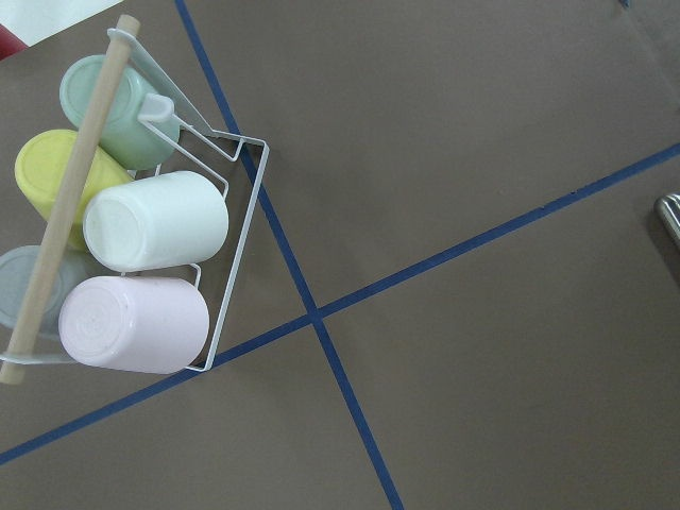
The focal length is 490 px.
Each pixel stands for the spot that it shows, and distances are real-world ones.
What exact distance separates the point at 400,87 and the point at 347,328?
9.54 inches

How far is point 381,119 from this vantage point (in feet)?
1.597

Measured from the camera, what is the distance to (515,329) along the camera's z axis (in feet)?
1.453

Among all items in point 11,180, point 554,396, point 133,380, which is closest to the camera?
point 554,396

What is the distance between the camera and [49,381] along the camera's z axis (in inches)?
18.80

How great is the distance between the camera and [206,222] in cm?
36.9

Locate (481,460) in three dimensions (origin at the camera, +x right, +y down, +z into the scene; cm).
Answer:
(12.2, 17.6, 42.8)

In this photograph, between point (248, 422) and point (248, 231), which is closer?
point (248, 422)

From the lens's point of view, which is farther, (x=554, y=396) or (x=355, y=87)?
(x=355, y=87)

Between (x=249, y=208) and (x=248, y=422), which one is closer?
(x=248, y=422)

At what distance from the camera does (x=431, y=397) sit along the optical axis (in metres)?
0.441

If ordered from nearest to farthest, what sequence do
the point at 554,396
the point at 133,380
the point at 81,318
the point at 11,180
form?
1. the point at 81,318
2. the point at 554,396
3. the point at 133,380
4. the point at 11,180

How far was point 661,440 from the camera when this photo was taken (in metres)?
0.417

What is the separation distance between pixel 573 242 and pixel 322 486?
314mm

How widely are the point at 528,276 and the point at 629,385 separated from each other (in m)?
0.124

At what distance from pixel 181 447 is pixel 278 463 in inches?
3.65

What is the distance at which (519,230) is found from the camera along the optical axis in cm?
45.7

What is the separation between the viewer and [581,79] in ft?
1.552

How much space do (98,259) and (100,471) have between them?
24.2 centimetres

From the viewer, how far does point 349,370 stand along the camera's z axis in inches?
17.78

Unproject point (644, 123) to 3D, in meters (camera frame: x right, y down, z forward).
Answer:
(0.284, -0.126, 0.460)

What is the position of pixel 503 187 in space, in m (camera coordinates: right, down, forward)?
(0.153, -0.066, 0.464)

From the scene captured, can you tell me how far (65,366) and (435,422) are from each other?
1.166ft
